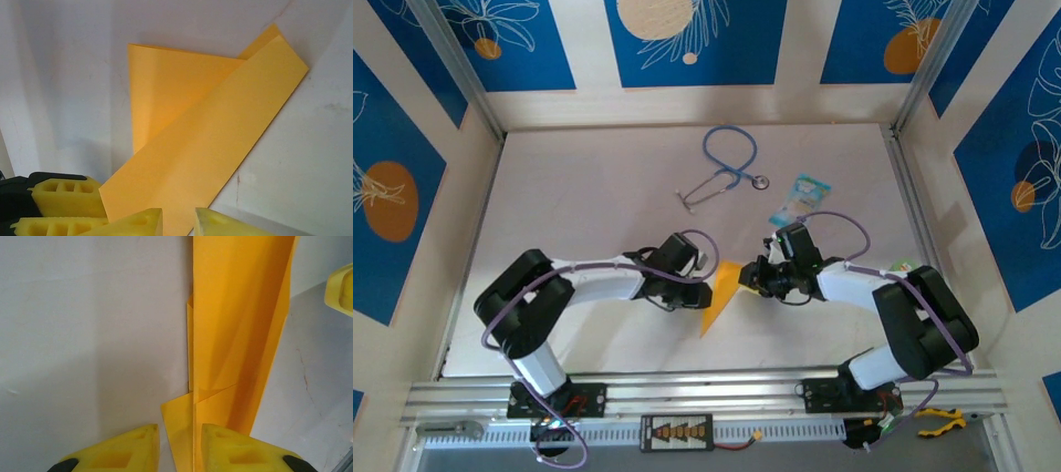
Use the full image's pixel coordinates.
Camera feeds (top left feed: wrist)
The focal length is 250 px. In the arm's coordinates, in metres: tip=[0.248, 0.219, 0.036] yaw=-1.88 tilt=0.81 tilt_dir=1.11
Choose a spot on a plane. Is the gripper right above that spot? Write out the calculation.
Plane: at (202, 143)
Going straight down, the gripper lands at: (218, 194)
Gap right in the picture ≈ -0.006 m
Gap up in the picture ≈ 0.023 m
Picture right, in the arm's axes = (cos(yaw), sin(yaw)) = (cos(-1.88), sin(-1.88)) = (-0.304, -0.953)
Picture up, in the arm's axes = (-sin(yaw), cos(yaw)) = (0.953, -0.304)
Move = gap right × picture right + gap up × picture up = -0.006 × (-0.304, -0.953) + 0.023 × (0.953, -0.304) = (0.024, -0.001) m
New position = tip + move = (0.248, 0.219) + (0.024, -0.001) = (0.272, 0.218) m
Length of the move = √(0.024² + (-0.001)²) = 0.024 m
Lined up (within 0.02 m)? 0.024 ≥ 0.02, so no
